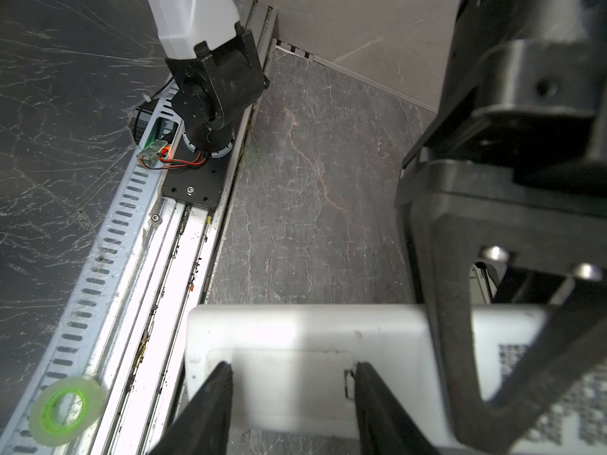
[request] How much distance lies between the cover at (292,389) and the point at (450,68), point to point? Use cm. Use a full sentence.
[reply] distance from the cover at (292,389) to the point at (450,68) is roughly 13.5 centimeters
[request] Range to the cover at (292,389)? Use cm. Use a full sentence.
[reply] Along the camera's viewing axis, the cover at (292,389) is 9.9 centimeters out.
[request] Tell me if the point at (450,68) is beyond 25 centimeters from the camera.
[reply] No
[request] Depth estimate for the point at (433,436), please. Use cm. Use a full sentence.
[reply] The z-distance from the camera to the point at (433,436) is 9.4 centimeters.
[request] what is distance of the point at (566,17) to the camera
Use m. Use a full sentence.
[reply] The point at (566,17) sits 0.070 meters from the camera.
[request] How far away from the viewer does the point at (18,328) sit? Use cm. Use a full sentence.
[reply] Looking through the camera, the point at (18,328) is about 23.7 centimeters away.
